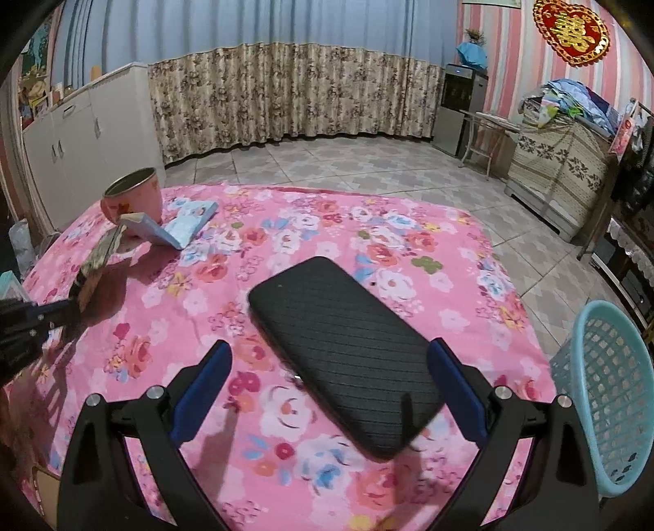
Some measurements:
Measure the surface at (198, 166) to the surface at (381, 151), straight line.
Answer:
154.2 cm
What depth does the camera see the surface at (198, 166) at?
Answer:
168.1 cm
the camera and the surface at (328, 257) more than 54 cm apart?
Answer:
no
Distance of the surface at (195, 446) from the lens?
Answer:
10.6 cm
